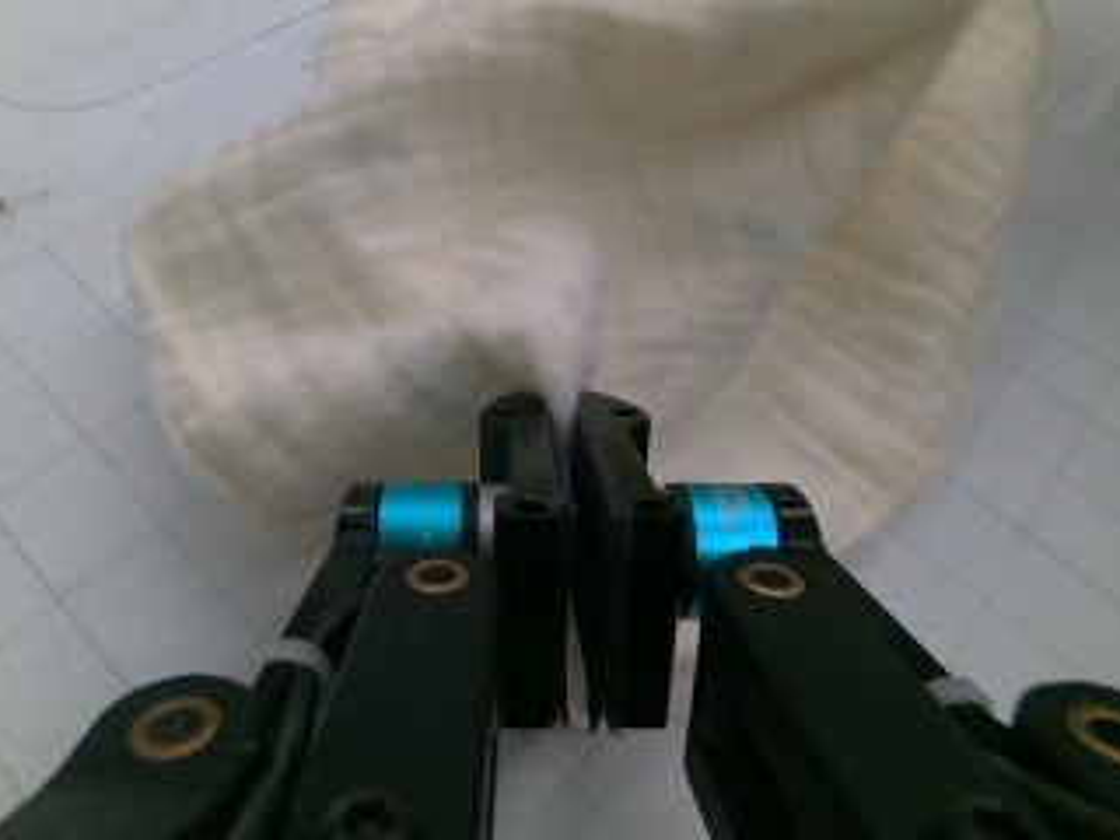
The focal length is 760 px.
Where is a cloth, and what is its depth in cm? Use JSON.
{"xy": [656, 201], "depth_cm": 14.4}
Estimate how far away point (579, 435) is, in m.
0.098
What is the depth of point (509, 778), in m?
0.119
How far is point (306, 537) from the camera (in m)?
0.125
